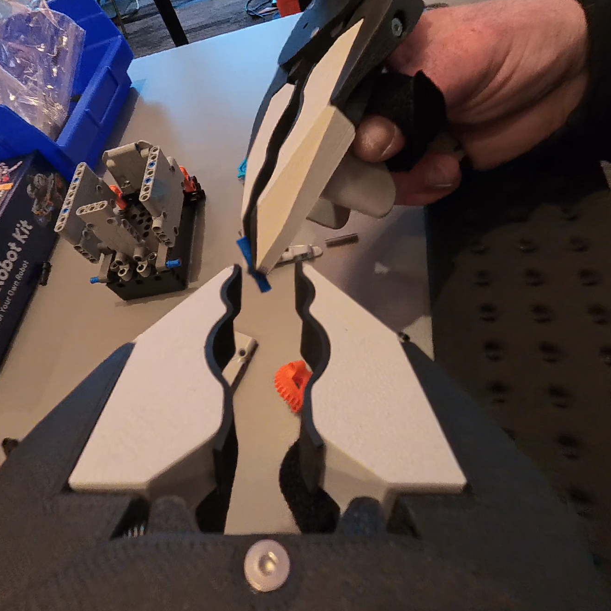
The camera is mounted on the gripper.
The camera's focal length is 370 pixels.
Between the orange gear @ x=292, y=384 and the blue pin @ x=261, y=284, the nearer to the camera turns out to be the blue pin.
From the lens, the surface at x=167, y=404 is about 74 mm away.
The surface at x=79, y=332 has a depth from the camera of 289 mm.
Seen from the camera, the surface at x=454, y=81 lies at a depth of 162 mm.
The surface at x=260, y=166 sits 161 mm from the camera.
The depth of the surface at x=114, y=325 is 284 mm.
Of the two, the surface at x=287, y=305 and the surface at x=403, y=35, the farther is the surface at x=287, y=305.
